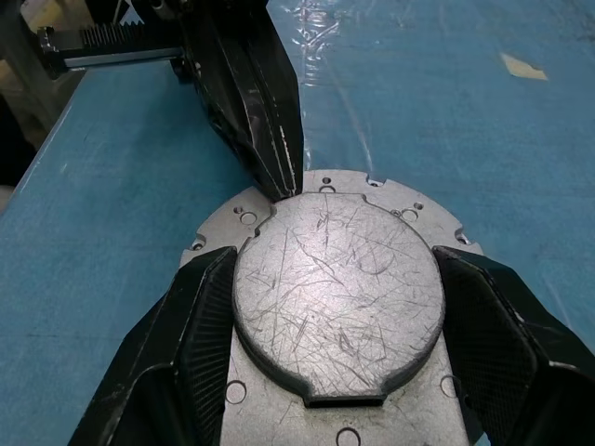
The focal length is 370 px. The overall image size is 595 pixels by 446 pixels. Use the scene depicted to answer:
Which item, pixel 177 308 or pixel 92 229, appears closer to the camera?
pixel 177 308

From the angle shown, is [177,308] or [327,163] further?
[327,163]

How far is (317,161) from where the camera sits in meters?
0.179

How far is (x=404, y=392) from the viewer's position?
0.074 m

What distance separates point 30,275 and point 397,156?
0.168 meters

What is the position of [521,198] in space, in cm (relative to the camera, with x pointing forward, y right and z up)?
(17.3, 10.9, 1.2)

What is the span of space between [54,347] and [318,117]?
0.511ft

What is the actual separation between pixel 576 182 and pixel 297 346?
0.592 feet

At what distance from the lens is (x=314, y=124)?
194 mm

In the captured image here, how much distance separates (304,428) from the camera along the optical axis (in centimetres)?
6.9

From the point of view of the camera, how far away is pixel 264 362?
0.246 feet

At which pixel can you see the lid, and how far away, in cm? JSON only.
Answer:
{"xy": [337, 290], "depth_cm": 8.4}

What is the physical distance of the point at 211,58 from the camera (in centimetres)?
11.2

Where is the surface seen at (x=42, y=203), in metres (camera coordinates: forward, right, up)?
(0.159, -0.108, 0.009)

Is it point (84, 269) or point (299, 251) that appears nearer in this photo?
point (299, 251)

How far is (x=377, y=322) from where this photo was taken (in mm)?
79

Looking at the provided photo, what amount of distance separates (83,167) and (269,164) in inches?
4.49

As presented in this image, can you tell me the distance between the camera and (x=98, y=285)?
0.452ft
